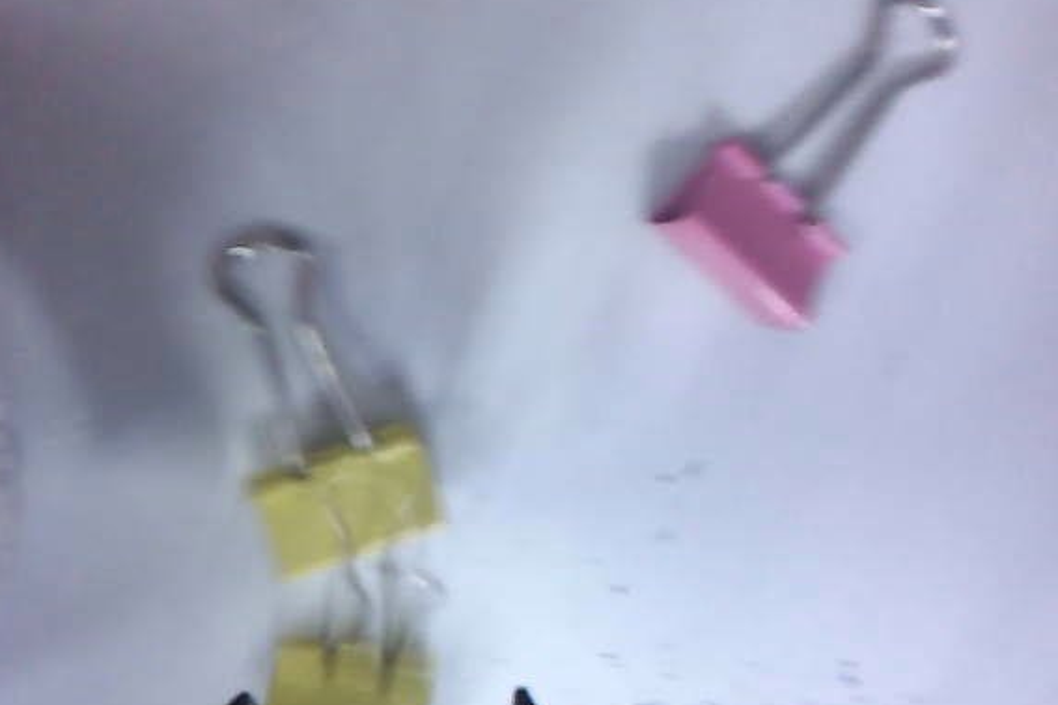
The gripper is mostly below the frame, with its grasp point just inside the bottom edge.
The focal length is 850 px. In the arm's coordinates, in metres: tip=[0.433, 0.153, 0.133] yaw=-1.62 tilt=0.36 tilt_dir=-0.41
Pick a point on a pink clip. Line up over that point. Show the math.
Pink clip: pixel (751, 234)
Where the gripper would land: (385, 545)
Error right in the picture ≈ 0.053 m
Error up in the picture ≈ 0.052 m
Picture right, in the arm's axes = (cos(yaw), sin(yaw)) = (cos(-1.62), sin(-1.62)) = (-0.049, -0.999)
Picture up, in the arm's axes = (-sin(yaw), cos(yaw)) = (0.999, -0.049)
Move = error right × picture right + error up × picture up = 0.053 × (-0.049, -0.999) + 0.052 × (0.999, -0.049) = (0.049, -0.055) m
Target = tip + move = (0.433, 0.153) + (0.049, -0.055) = (0.482, 0.098) m
Distance to move = √(0.049² + (-0.055)²) = 0.074 m
Lined up to begin with (within 0.02 m)? 0.074 ≥ 0.02, so no
